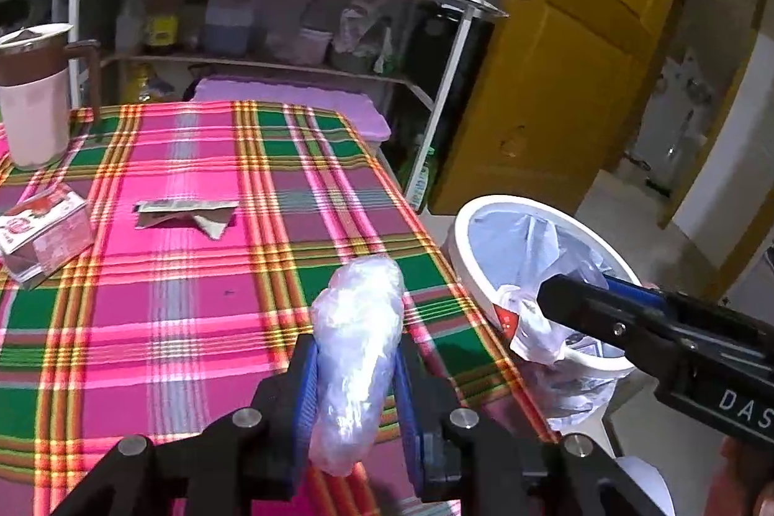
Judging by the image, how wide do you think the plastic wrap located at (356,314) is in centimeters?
Approximately 2.1 cm.
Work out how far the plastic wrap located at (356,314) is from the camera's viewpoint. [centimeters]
Approximately 11.3 cm.
